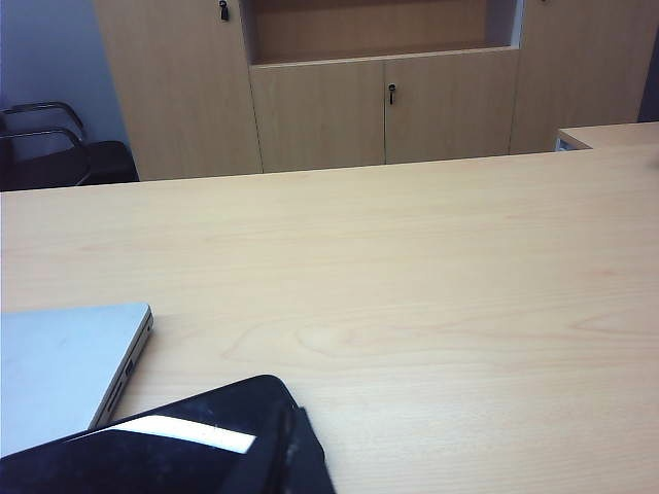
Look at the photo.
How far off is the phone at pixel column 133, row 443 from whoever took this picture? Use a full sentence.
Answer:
The camera depth at the phone at pixel column 133, row 443 is 25.4 cm.
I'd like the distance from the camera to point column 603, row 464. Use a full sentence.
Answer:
The picture puts point column 603, row 464 at a depth of 25.4 cm.
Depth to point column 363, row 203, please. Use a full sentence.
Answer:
The estimated depth of point column 363, row 203 from the camera is 59.6 cm.
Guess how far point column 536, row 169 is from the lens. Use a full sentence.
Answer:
Along the camera's viewing axis, point column 536, row 169 is 66.7 cm out.
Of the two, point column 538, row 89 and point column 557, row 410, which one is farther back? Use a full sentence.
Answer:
Of point column 538, row 89 and point column 557, row 410, the more distant from the viewpoint is point column 538, row 89.
